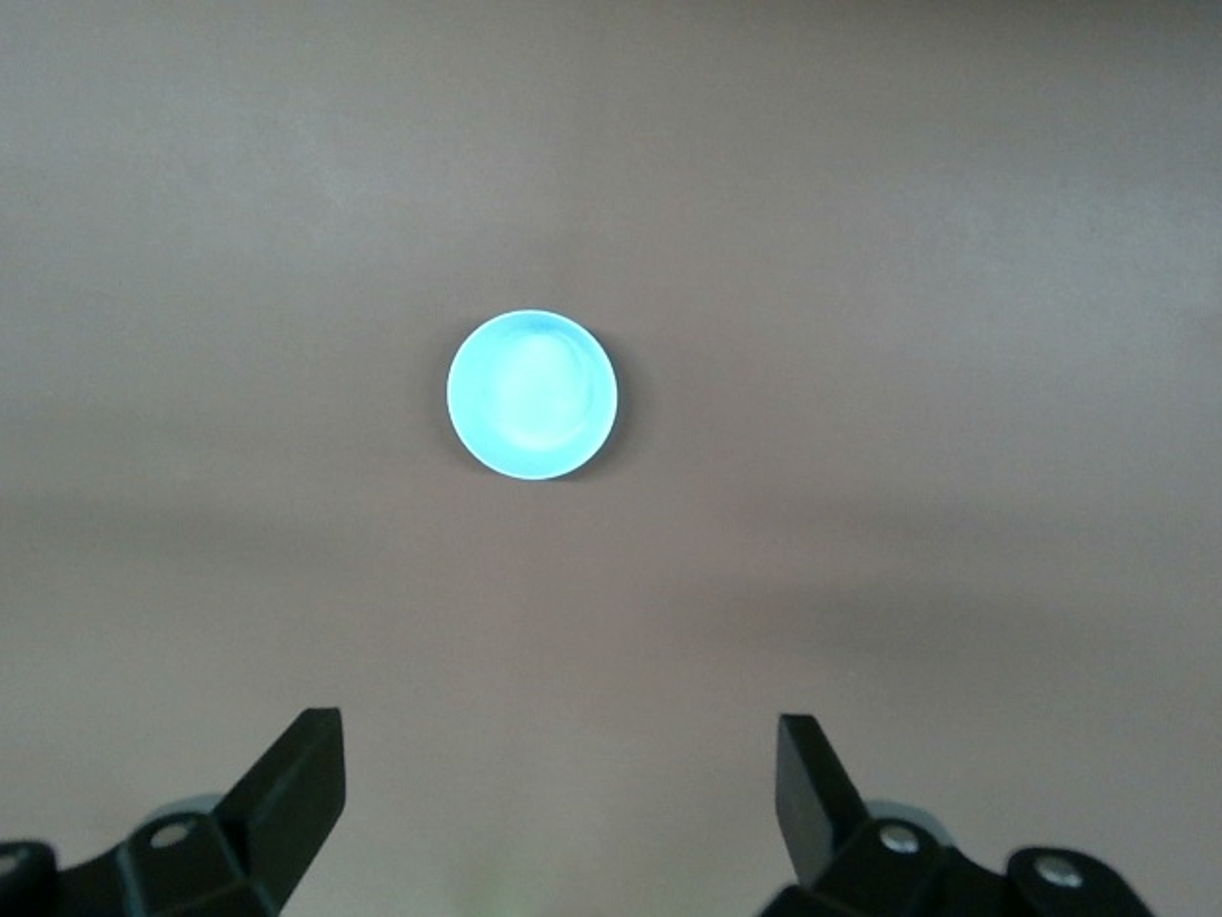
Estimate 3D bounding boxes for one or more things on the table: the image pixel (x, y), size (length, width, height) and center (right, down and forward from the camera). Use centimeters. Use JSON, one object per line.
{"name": "light blue bowl", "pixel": [531, 394], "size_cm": [11.9, 11.7, 2.7], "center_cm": [-5.7, -4.7, 54.9]}

